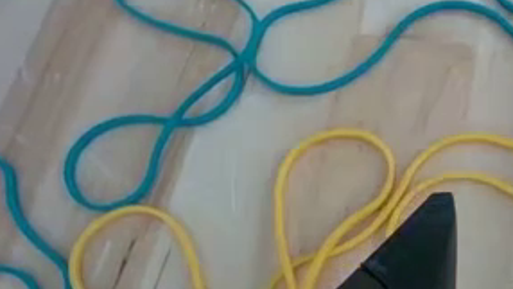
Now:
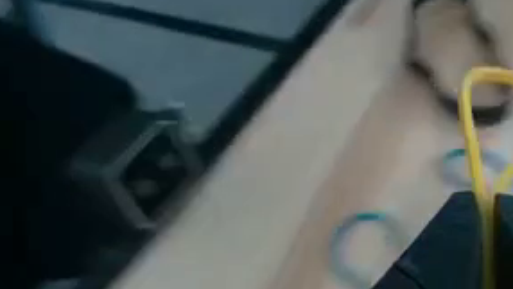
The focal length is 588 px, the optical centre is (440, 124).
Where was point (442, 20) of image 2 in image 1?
out of view
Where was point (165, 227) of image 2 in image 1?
out of view
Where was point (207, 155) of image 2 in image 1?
out of view
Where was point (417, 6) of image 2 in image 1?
out of view
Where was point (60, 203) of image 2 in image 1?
out of view
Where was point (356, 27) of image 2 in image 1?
out of view
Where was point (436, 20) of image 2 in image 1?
out of view
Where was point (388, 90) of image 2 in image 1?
out of view
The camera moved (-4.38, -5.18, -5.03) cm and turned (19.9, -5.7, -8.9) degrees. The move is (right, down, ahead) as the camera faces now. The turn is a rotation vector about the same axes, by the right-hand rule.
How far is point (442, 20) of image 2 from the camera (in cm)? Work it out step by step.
Same point in image 1: out of view, so can't triangulate
Estimated depth ≈ 43.4 cm
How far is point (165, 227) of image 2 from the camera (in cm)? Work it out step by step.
Same point in image 1: out of view, so can't triangulate
Estimated depth ≈ 30.3 cm
